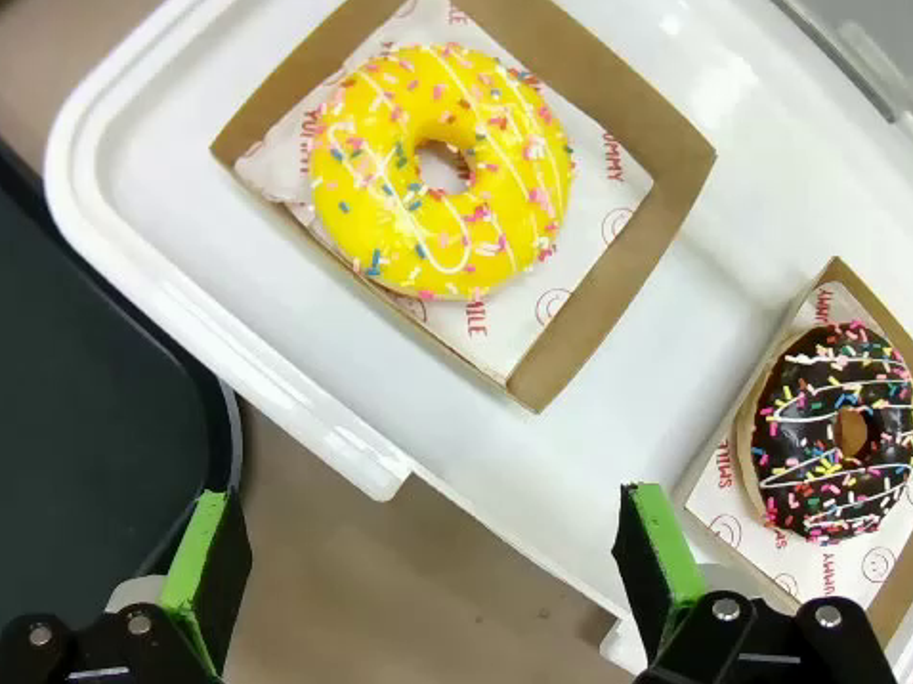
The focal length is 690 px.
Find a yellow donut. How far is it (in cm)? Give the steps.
Pixel: (423, 241)
Endpoints: (367, 62), (510, 277)
Size in pixels = √((510 - 367)² + (277 - 62)²) = 258 px
Physical size ≈ 8.8 cm
Depth = focal length · physical size / size in pixels = 690 · 8.8 / 258 = 23.5 cm
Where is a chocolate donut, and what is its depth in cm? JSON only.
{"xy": [839, 423], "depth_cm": 24.5}
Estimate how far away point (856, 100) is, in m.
0.314
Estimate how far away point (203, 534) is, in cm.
12.3
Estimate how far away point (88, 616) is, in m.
0.208
